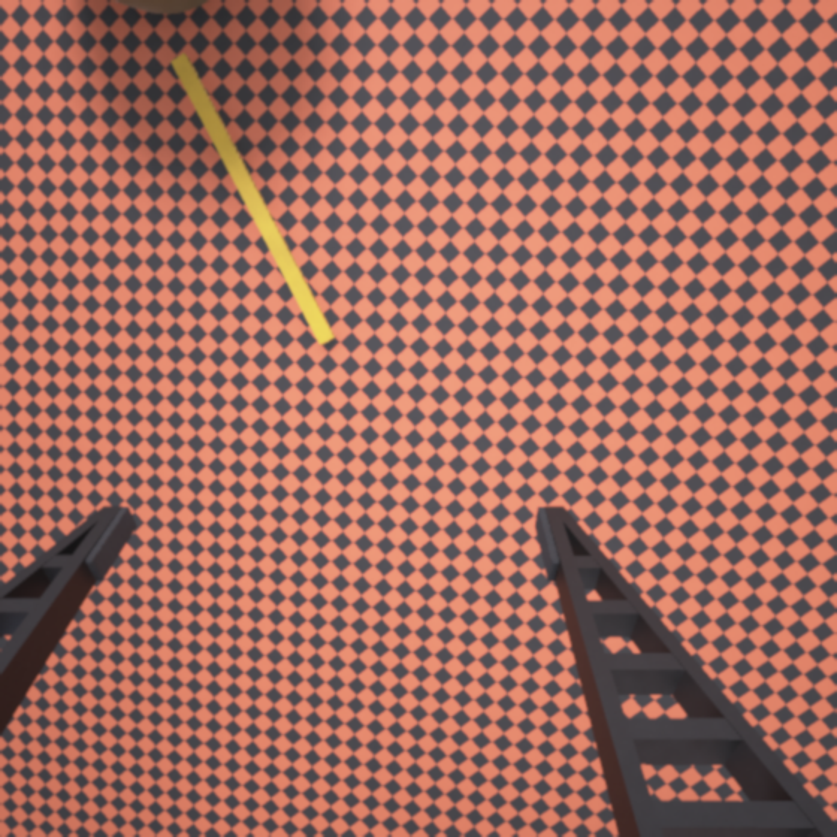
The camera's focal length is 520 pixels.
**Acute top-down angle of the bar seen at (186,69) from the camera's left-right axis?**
63 deg.

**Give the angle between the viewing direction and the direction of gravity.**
9 deg.

